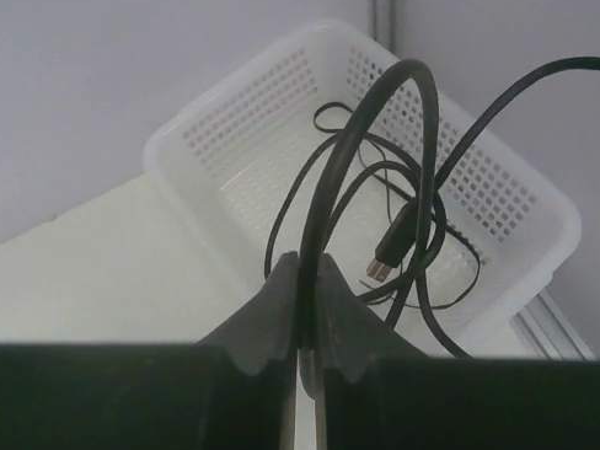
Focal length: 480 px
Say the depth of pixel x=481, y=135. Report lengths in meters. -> 0.460 meters from the camera.
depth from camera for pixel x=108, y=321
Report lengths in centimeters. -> Maybe 56.1 centimeters.
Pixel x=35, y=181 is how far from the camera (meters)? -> I'd say 0.557 meters.
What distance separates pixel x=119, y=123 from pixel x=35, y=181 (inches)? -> Somewhere around 4.8 inches.
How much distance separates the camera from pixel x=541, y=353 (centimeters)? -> That's 48.7 centimeters.
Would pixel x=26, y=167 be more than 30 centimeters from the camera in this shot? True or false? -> true
